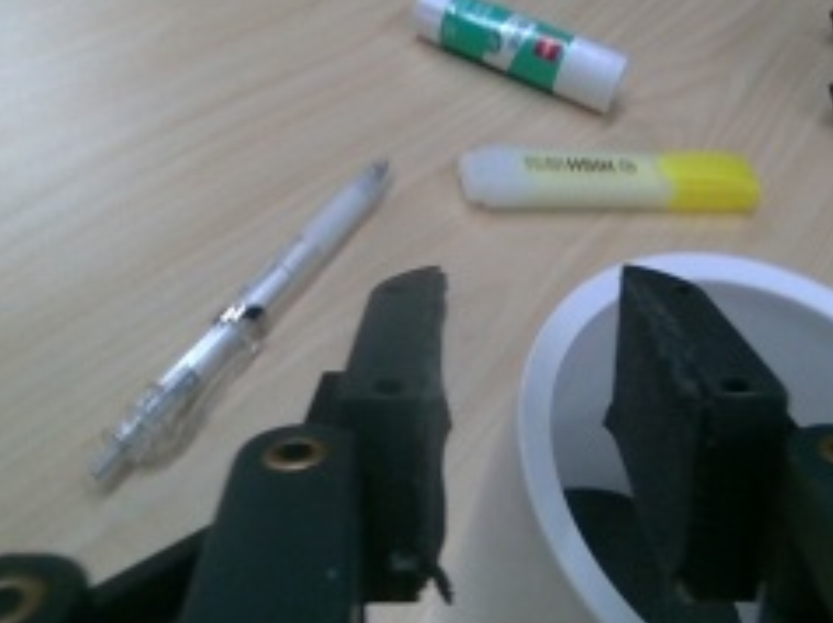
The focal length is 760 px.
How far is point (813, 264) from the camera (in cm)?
29.8
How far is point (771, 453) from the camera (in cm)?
7.3
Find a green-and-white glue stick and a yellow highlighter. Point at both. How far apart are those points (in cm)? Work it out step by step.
Green-and-white glue stick: pixel (519, 33), depth ≈ 32.3 cm
Yellow highlighter: pixel (610, 180), depth ≈ 28.8 cm
Gap across the image ≈ 7.4 cm
Depth gap = 32.3 − 28.8 = 3.5 cm
Total distance = √(gap across the image² + depth gap²) = √(7.4² + 3.5²) = 8.2 cm
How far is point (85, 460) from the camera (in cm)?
19.4
